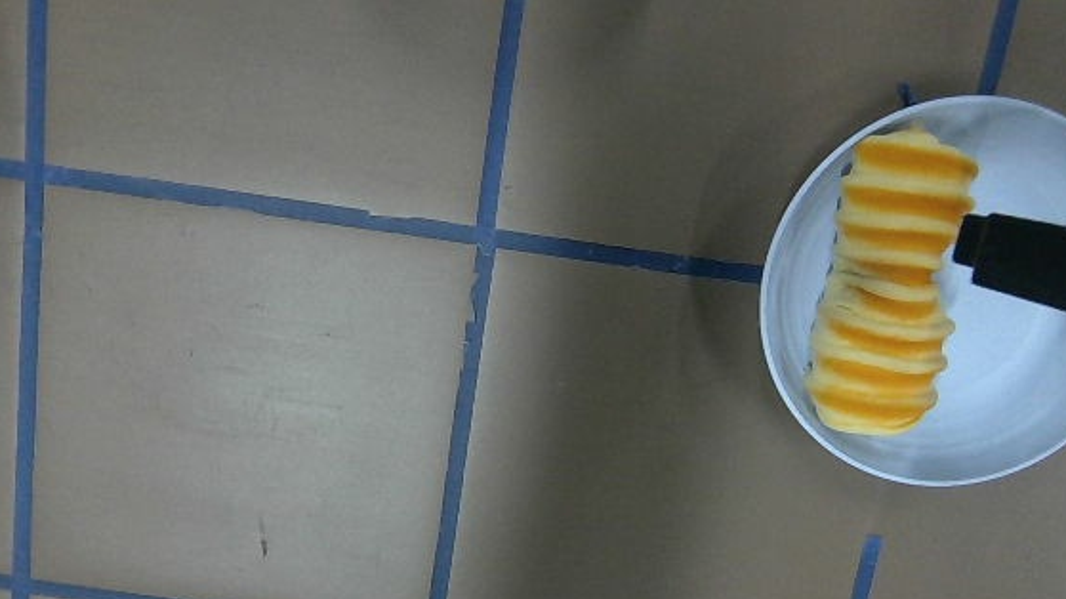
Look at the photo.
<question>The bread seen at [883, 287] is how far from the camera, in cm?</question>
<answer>42.1 cm</answer>
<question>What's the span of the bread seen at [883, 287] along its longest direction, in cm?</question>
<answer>14.8 cm</answer>
